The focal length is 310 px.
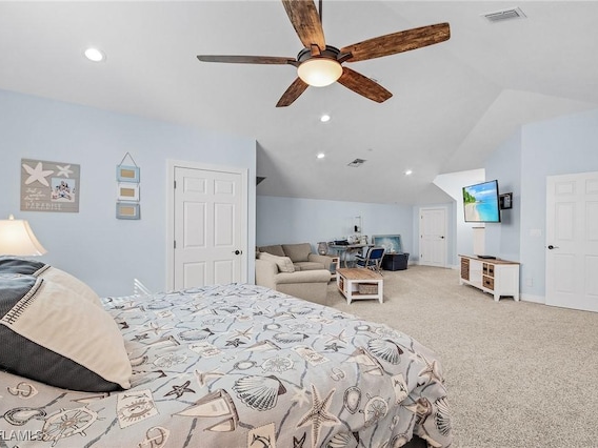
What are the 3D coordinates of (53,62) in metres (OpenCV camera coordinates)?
(-2.29, -1.51, 2.98)

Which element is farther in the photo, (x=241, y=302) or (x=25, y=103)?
(x=25, y=103)

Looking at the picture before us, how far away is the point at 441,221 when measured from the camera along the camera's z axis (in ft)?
30.6

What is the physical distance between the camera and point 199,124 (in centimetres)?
414

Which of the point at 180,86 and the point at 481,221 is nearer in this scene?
the point at 180,86

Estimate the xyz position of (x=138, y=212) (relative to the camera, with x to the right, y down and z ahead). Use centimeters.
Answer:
(-191, -13, 378)

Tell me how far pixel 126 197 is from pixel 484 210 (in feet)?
19.1

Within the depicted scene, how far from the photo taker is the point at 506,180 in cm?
562

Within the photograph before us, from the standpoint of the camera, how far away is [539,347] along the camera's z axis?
3056 mm

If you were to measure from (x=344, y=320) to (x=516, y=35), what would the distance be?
328 centimetres

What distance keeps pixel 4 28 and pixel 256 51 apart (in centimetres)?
208

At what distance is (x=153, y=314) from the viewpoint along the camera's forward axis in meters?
1.79

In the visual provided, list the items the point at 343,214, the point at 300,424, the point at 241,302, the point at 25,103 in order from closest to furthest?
the point at 300,424 < the point at 241,302 < the point at 25,103 < the point at 343,214

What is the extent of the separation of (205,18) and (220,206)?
2.27 metres

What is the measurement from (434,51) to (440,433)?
4090 millimetres

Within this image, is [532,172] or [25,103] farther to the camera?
[532,172]

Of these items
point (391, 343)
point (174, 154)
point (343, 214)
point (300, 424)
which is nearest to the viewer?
point (300, 424)

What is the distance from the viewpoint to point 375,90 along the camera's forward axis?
8.30 ft

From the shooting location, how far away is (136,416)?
32.9 inches

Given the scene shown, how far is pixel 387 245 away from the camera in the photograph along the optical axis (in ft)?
30.8

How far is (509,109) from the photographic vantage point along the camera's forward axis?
195 inches

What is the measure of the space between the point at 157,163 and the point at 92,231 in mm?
1073

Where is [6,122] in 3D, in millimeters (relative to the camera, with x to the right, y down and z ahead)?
(-2871, -1000, 3151)
